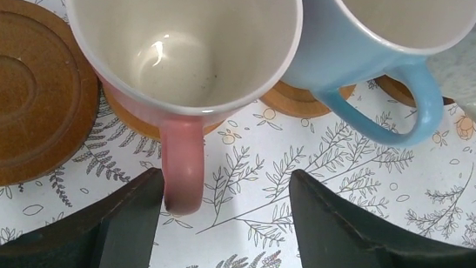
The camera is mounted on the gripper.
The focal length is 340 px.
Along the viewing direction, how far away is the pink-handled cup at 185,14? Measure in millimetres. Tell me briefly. About 185 mm from the camera.
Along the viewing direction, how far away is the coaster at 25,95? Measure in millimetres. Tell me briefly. About 193 mm from the camera.
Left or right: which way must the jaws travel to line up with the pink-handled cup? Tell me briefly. left
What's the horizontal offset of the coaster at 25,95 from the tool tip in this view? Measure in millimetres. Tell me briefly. Close to 116 mm left.
